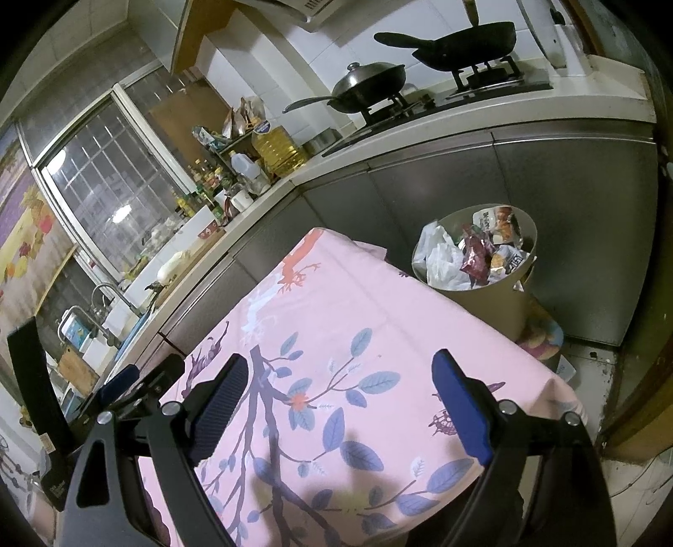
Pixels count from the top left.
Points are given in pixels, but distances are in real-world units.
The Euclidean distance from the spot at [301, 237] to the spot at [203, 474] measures 879 millimetres.
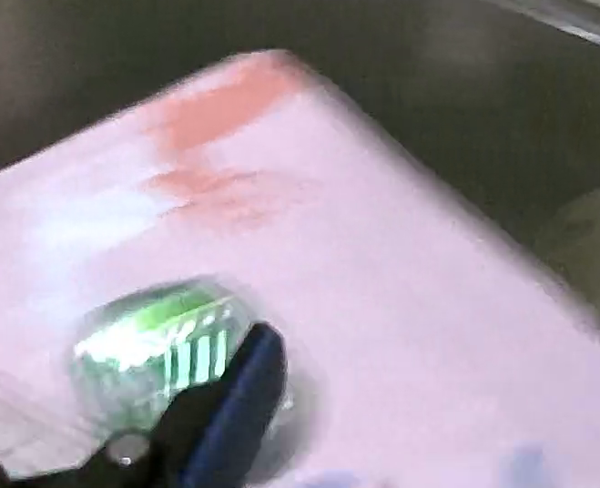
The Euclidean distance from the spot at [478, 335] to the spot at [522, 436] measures 68 millimetres.
